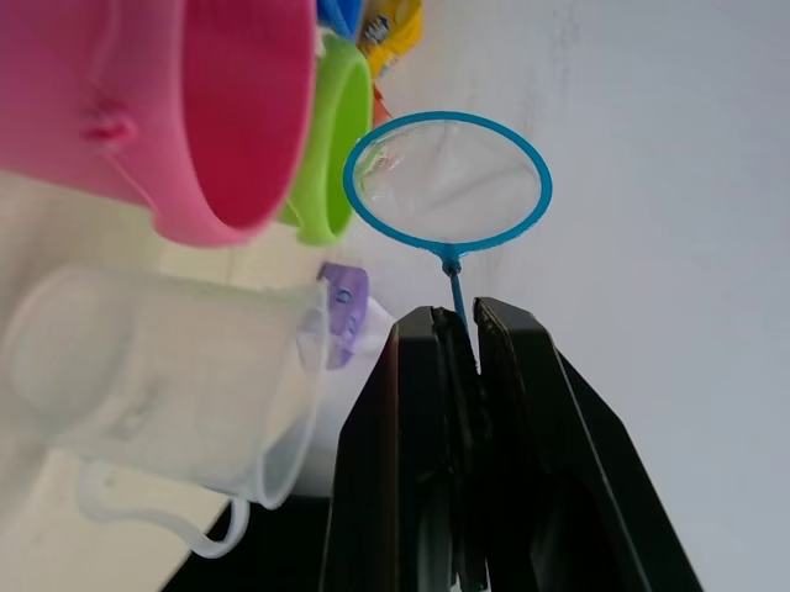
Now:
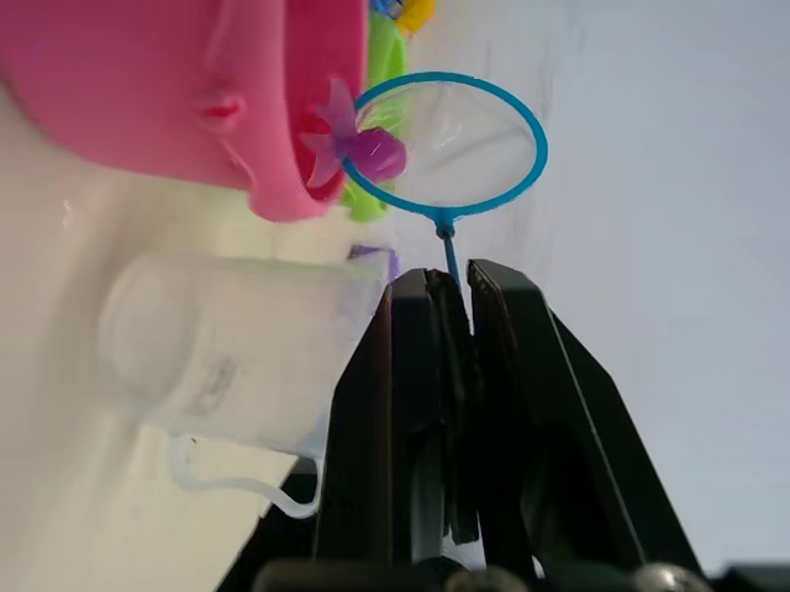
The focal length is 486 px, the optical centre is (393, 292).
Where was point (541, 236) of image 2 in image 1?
hidden
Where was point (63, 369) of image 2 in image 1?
out of view
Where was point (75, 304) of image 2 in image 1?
out of view
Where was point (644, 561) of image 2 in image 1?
on the gripper
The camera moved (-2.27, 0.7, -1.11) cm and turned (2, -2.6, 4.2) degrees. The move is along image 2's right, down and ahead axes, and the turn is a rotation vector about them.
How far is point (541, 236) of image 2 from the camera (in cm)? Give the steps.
Same point in image 1: hidden, so can't triangulate
Estimated depth ~ 74.5 cm
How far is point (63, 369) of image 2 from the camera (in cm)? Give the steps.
Same point in image 1: out of view, so can't triangulate
Estimated depth ~ 20.2 cm
